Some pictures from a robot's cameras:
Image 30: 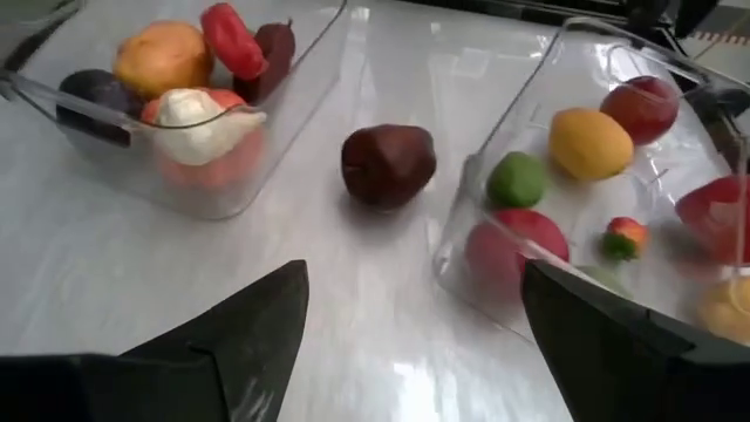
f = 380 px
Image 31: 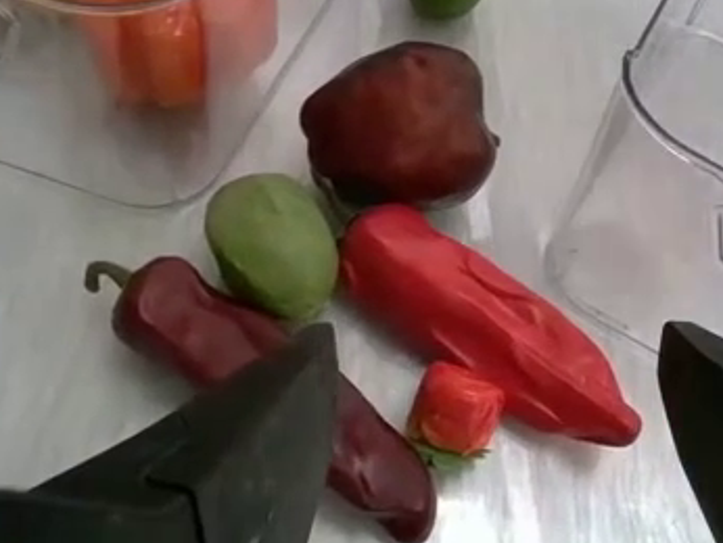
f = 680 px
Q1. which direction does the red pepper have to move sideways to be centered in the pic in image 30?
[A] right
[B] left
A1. [A] right

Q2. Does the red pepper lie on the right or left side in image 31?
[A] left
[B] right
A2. [B] right

